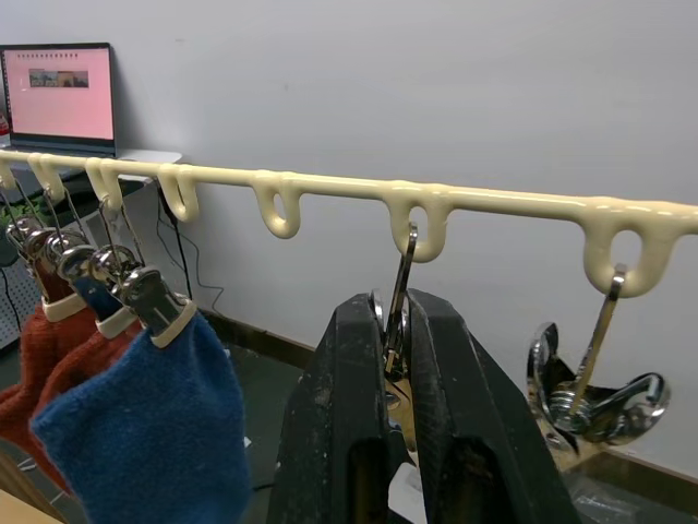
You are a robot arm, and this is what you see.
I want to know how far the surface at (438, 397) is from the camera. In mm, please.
66 mm

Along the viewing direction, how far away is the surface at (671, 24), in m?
0.524 m

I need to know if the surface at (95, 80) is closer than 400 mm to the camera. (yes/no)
no

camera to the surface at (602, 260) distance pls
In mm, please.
91 mm

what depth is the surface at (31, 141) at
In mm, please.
1038 mm

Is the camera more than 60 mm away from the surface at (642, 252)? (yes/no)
yes

